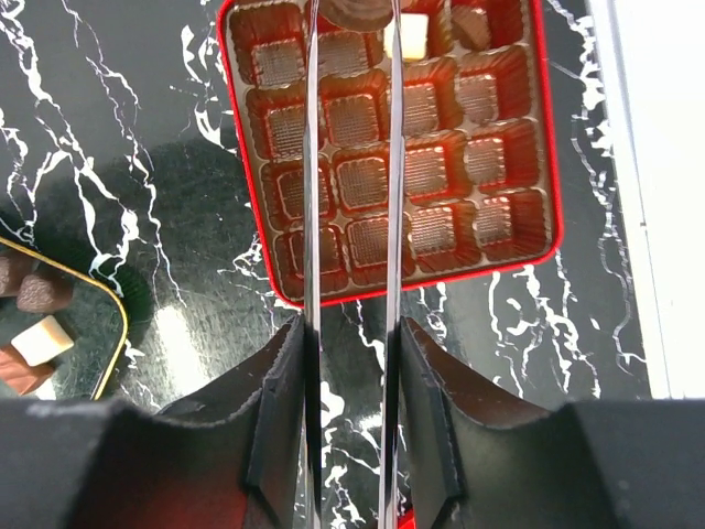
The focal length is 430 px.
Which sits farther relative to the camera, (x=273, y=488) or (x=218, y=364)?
(x=218, y=364)

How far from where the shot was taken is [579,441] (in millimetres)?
34

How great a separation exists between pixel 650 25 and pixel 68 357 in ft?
1.595

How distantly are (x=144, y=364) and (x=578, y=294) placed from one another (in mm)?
337

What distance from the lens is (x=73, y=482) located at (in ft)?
0.104

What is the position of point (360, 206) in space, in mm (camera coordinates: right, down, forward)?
(3, -45, 308)

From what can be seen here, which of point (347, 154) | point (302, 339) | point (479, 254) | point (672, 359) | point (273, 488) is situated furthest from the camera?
point (672, 359)

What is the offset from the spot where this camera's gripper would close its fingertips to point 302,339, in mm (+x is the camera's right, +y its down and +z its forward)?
(-14, 1, -24)

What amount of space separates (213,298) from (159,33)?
18.4 cm

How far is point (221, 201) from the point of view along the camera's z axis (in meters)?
0.306

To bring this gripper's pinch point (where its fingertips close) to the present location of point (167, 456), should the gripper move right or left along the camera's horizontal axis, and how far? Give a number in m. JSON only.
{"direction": "left", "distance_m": 0.018}

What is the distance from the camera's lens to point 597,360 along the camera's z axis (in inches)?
13.58

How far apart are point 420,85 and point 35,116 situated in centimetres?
26.3

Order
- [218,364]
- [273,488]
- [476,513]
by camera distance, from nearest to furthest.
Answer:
1. [476,513]
2. [273,488]
3. [218,364]

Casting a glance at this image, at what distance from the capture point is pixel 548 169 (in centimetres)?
26.2

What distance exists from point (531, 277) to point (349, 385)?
0.163 m

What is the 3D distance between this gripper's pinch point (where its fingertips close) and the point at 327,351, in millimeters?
186

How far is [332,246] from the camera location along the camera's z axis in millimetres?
310

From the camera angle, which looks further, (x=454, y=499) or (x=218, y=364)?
(x=218, y=364)

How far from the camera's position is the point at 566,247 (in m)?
0.328

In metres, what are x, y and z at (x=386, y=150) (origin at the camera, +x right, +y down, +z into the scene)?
(0.020, -0.082, 0.298)

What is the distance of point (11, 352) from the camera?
297 mm

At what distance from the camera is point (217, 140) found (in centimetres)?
29.9

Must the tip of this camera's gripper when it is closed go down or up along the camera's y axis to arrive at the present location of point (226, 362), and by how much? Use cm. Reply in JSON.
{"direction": "down", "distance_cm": 5.1}

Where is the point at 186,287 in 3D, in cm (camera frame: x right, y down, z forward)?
(-12.4, 1.3, 31.4)

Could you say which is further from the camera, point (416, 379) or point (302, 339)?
point (302, 339)

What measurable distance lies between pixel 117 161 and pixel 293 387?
263mm
